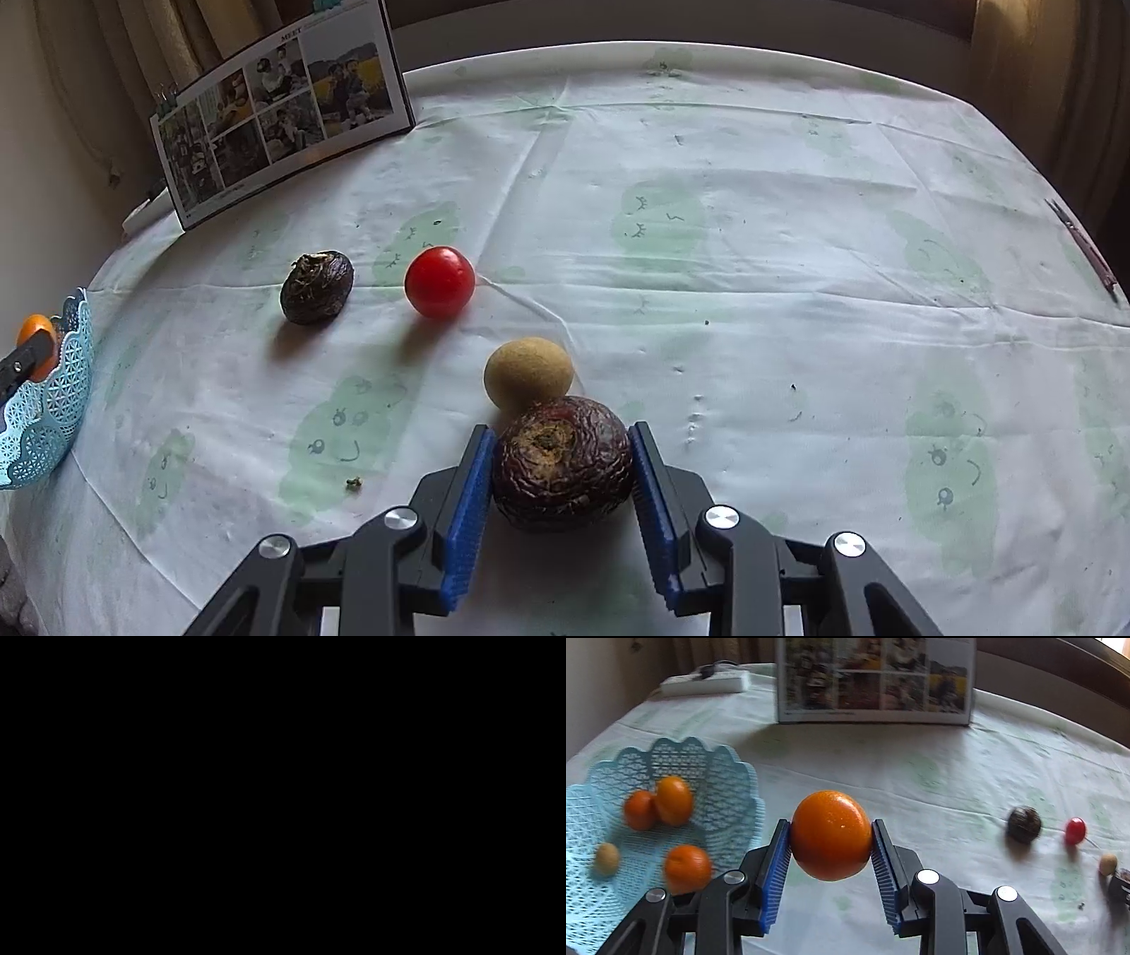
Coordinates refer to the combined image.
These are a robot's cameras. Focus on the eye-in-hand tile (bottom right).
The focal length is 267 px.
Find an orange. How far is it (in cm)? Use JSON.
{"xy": [830, 835], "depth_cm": 10.2}
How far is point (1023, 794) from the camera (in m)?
0.252
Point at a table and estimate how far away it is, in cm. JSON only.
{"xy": [918, 754], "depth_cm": 31.3}
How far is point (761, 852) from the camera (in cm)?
9.3
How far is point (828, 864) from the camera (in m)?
0.101
